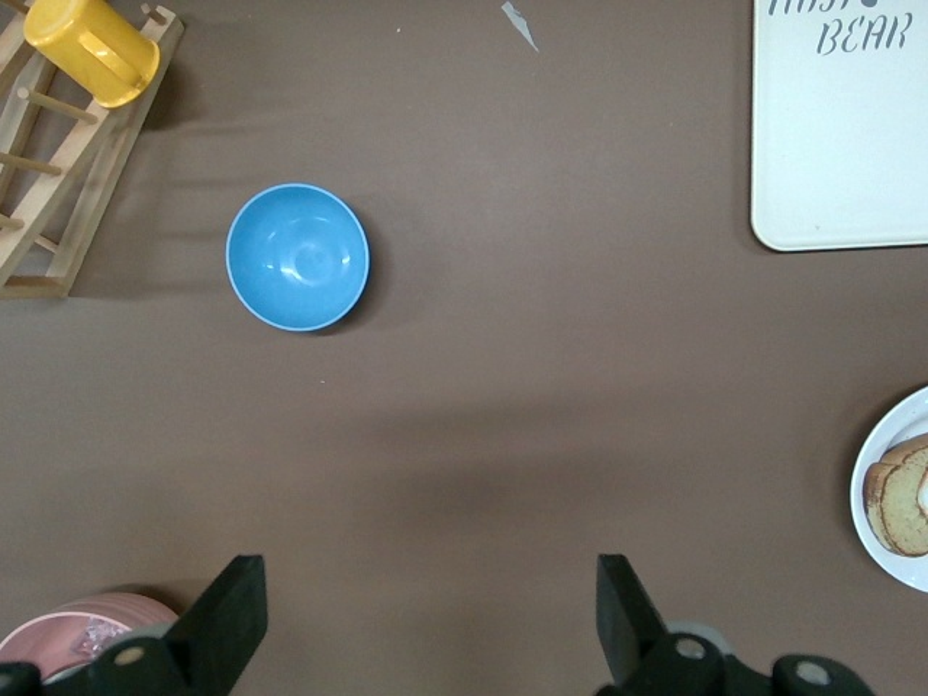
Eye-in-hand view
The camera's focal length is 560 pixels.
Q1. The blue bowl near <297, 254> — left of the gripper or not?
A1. Yes

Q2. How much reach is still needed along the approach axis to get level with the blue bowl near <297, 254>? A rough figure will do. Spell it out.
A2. Four hundred one millimetres

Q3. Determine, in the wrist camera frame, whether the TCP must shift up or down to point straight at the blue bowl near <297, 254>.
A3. Up

